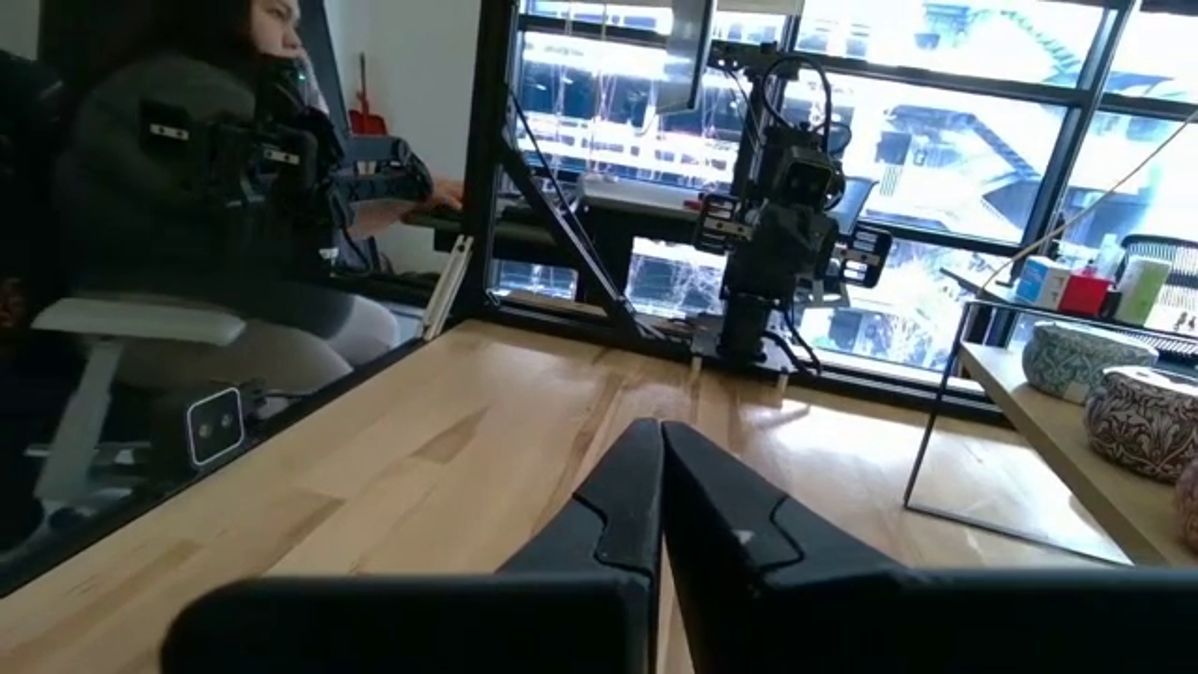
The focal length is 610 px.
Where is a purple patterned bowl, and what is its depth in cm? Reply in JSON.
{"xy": [1142, 405], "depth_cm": 26.3}
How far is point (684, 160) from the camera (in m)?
3.390
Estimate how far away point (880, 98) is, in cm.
332.1
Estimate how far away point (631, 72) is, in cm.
334.2
